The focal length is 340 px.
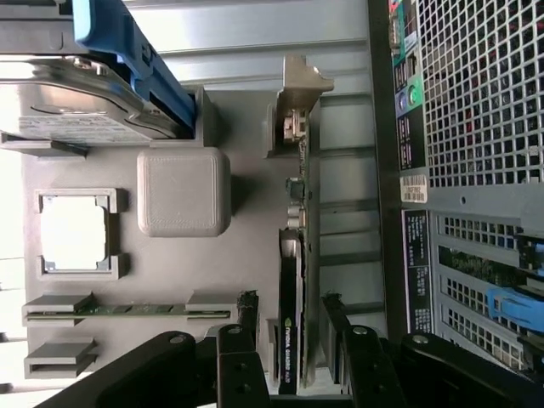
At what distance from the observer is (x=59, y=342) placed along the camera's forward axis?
0.804 feet

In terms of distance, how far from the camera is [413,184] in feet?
0.71

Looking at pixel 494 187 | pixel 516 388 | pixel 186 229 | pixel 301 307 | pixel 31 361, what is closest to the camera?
pixel 516 388

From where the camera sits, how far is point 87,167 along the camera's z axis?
0.24m

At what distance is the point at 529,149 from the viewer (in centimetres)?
12.0

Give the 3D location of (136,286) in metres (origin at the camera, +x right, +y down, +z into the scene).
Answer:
(-0.100, 0.058, 0.247)

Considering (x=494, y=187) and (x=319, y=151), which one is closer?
(x=494, y=187)

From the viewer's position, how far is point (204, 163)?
0.346 ft

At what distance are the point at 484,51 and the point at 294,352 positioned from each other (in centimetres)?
16.9

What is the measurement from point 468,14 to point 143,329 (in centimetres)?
27.5

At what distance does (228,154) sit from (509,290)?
18.5 cm

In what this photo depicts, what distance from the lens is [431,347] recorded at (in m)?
0.10

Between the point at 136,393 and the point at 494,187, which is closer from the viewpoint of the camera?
the point at 136,393

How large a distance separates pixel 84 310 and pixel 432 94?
25.9 centimetres

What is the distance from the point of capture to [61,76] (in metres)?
0.10

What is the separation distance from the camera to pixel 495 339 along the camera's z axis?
0.581 ft

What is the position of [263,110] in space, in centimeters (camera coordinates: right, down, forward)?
(-0.6, -7.1, 24.4)

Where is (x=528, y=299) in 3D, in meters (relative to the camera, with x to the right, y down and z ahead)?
(0.093, 0.033, 0.119)

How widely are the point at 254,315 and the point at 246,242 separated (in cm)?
12.5

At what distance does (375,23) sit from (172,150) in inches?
7.64

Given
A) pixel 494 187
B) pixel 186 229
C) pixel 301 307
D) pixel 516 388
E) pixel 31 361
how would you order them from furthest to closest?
1. pixel 31 361
2. pixel 301 307
3. pixel 494 187
4. pixel 186 229
5. pixel 516 388

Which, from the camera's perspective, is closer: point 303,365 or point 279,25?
point 303,365

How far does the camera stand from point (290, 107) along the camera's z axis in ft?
0.52
